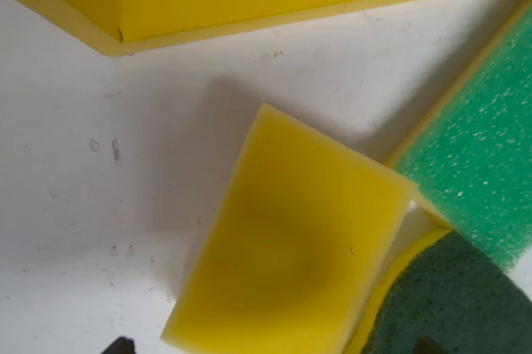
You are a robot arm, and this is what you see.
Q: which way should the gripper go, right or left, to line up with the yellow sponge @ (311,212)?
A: right
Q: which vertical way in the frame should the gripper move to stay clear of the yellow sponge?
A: down
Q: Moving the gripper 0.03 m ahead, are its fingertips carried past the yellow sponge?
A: no
